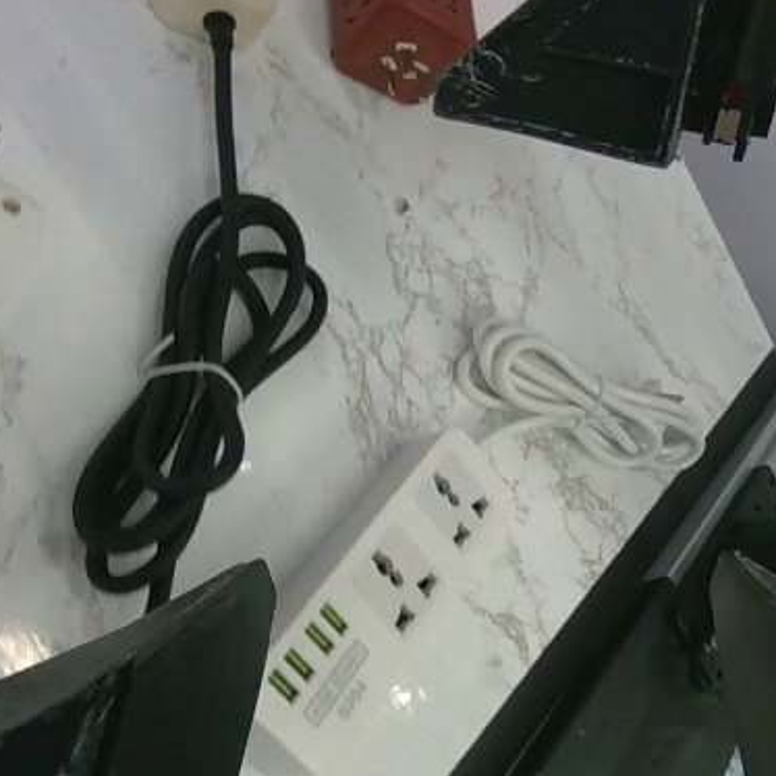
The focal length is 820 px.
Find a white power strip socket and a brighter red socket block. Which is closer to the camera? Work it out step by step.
White power strip socket: at (357, 611), depth ≈ 30.4 cm
Brighter red socket block: at (399, 30), depth ≈ 39.1 cm
Compare the depths: 30.4 < 39.1
Closer to the camera: white power strip socket
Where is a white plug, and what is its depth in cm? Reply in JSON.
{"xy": [258, 9], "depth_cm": 34.8}
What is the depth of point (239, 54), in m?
0.372
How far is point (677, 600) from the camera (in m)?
0.500
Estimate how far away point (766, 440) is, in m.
0.655
